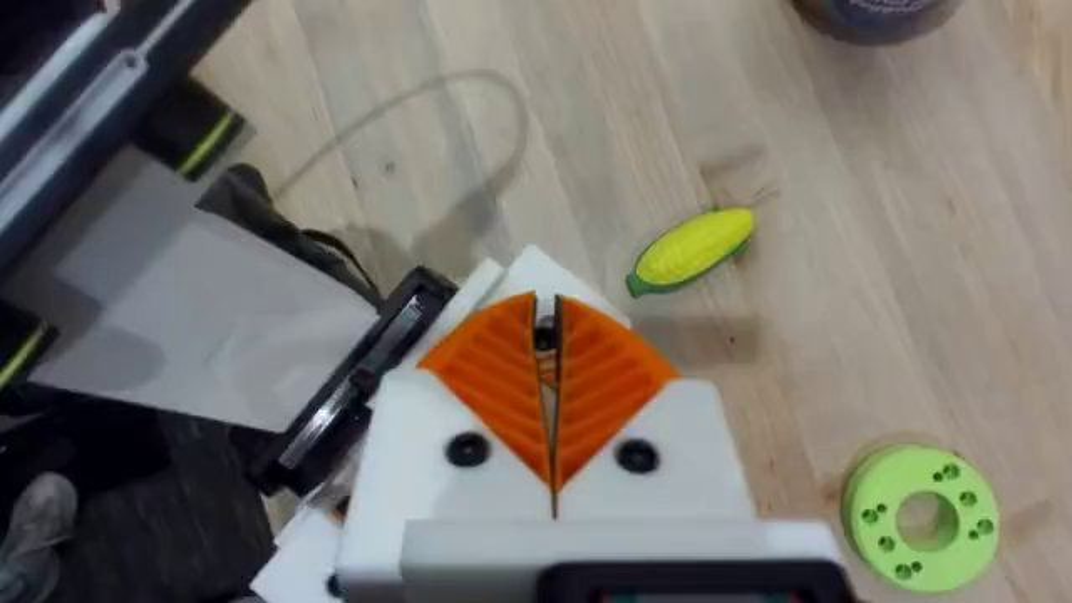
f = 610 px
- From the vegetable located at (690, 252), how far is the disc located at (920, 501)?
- Around 22.3 centimeters
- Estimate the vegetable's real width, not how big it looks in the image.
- Around 3.8 centimeters
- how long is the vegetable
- Around 9.5 centimeters
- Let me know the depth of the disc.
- Around 39.8 centimeters
